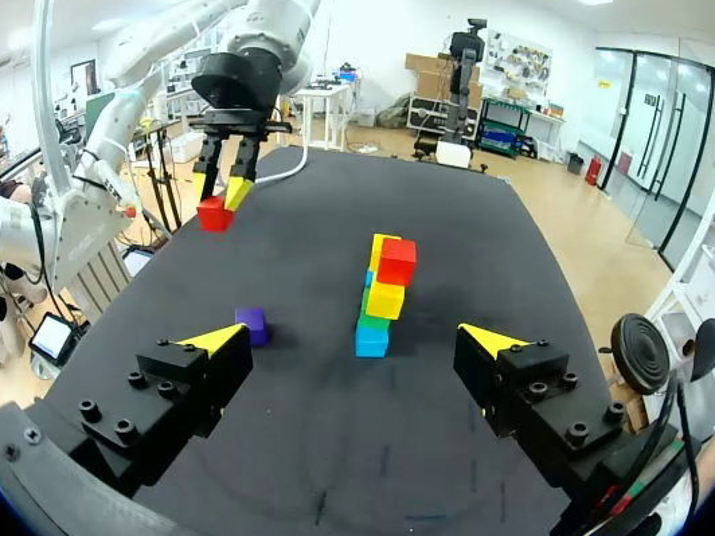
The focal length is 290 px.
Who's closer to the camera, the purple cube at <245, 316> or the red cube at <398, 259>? Should be the red cube.
